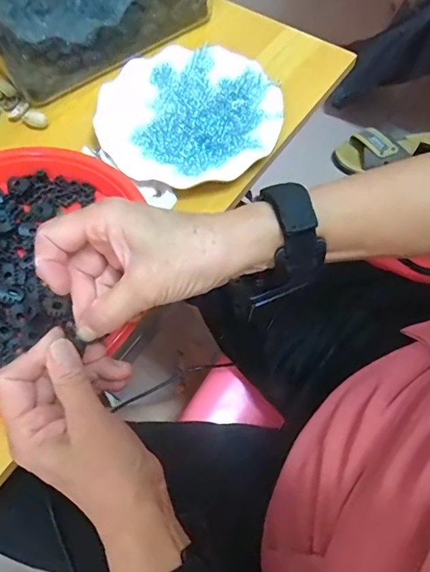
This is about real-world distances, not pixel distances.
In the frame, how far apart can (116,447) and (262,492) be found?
0.251 metres

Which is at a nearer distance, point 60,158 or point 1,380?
point 1,380

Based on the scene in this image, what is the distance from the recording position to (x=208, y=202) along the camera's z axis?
426mm

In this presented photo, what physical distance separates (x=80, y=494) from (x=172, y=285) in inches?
5.08

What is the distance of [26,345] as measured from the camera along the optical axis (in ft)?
1.145

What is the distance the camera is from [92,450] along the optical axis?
0.795ft

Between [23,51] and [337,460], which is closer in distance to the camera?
[337,460]

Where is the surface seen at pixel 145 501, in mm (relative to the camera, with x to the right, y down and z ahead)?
(-39, 121, 248)

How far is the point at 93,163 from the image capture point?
0.411 m

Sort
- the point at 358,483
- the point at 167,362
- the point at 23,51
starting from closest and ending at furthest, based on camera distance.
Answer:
the point at 358,483 < the point at 23,51 < the point at 167,362

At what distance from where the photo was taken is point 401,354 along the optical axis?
1.124ft

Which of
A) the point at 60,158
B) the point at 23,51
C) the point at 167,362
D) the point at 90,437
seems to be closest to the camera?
the point at 90,437

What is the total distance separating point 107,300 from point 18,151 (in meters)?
0.243

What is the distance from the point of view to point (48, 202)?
0.412m

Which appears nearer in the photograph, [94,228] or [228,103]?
[94,228]

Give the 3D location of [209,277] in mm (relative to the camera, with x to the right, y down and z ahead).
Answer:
(-3, -5, 256)

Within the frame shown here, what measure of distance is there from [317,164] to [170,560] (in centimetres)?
104.0

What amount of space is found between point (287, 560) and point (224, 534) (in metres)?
0.131

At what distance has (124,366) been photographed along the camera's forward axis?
28.3 centimetres

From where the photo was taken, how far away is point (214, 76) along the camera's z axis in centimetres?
47.3

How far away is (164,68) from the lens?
471 mm

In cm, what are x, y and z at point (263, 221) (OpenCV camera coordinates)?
(2.9, -3.9, 26.3)

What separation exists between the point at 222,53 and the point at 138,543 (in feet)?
1.507
